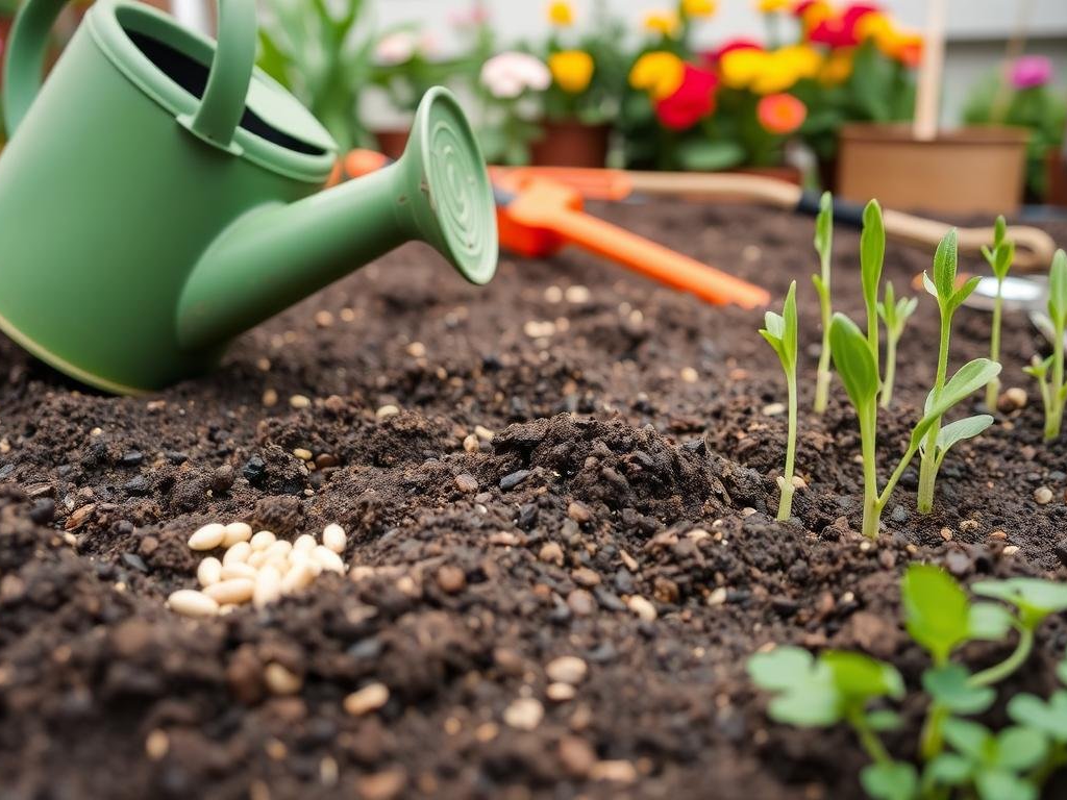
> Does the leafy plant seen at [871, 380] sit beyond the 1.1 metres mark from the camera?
No
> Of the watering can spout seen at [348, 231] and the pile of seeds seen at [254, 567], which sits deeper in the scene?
The watering can spout
